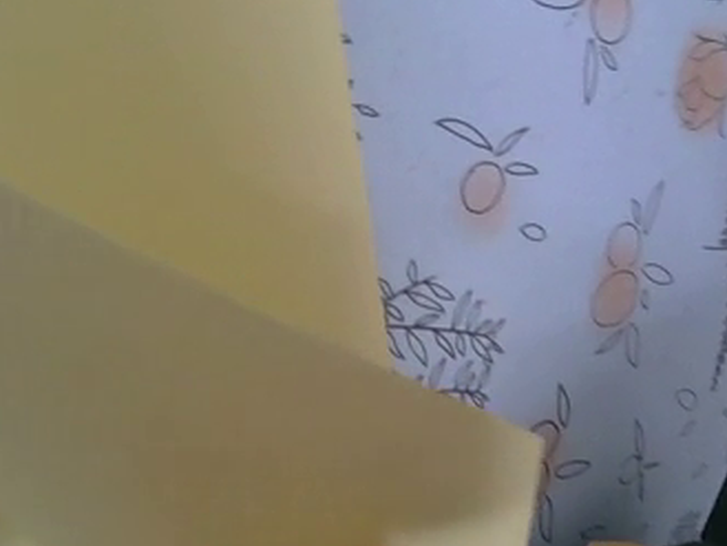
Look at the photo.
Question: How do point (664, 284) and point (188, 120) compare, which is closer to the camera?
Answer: Going with point (188, 120).

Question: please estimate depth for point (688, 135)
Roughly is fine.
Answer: Around 16 cm.

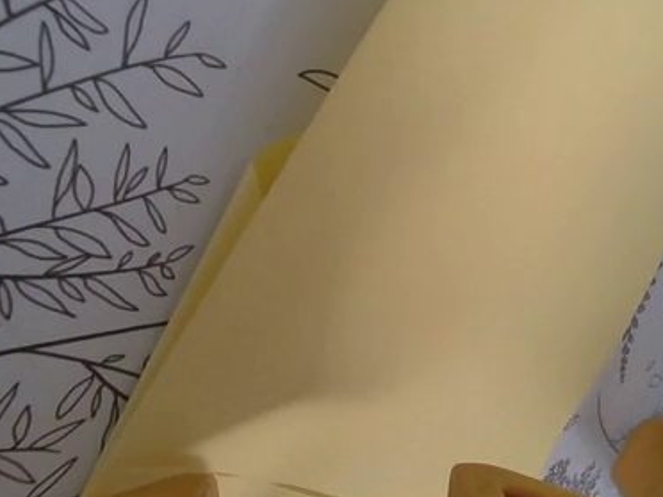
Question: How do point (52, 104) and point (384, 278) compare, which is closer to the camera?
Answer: Going with point (52, 104).

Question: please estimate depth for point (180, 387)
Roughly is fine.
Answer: Around 8 cm.

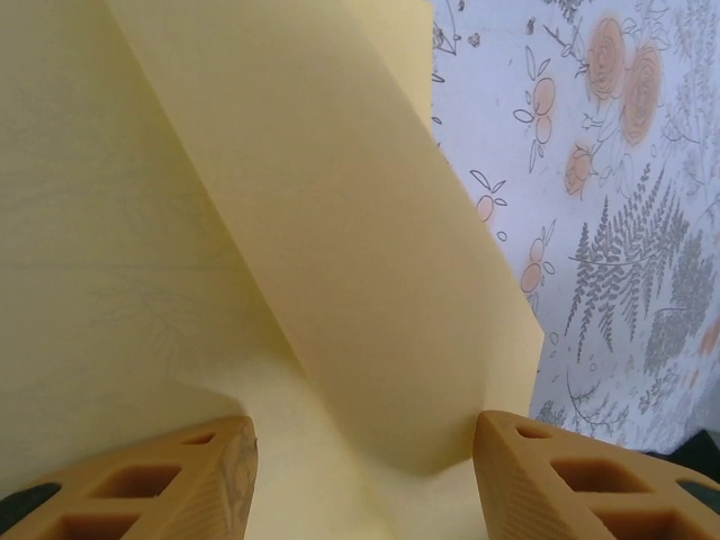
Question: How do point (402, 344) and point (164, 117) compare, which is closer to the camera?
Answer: Going with point (164, 117).

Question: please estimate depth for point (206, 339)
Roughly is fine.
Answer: Around 8 cm.

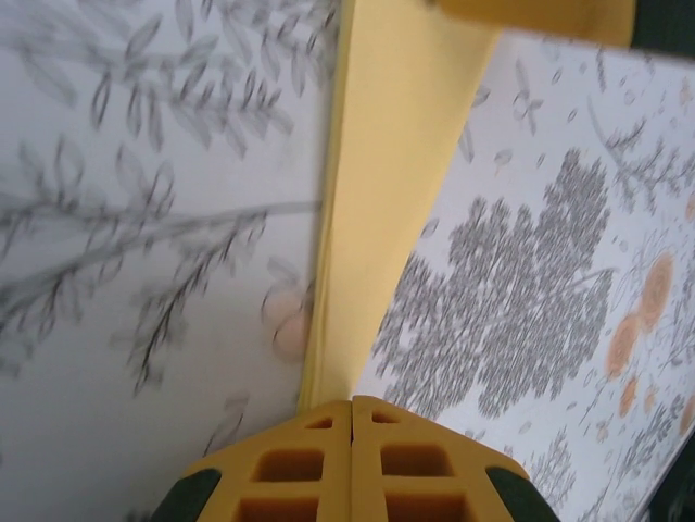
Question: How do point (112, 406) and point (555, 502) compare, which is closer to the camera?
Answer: Going with point (112, 406).

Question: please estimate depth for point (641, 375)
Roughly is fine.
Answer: Around 22 cm.

